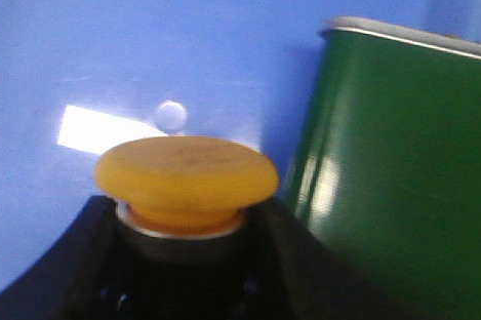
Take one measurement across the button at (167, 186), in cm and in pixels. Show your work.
Physical size ≈ 3.9 cm
Edge pixels: (98, 186), (276, 186)
Size in pixels = 276 - 98 = 178 px
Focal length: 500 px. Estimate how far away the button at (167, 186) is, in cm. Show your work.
Distance from the camera = focal length · physical size / size in pixels = 500 · 3.9 / 178 = 11.0 cm
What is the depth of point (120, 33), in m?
0.26
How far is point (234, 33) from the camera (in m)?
0.25
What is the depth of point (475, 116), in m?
0.18
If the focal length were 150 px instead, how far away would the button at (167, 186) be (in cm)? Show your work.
Distance from the camera = focal length · physical size / size in pixels = 150 · 3.9 / 178 = 3.3 cm
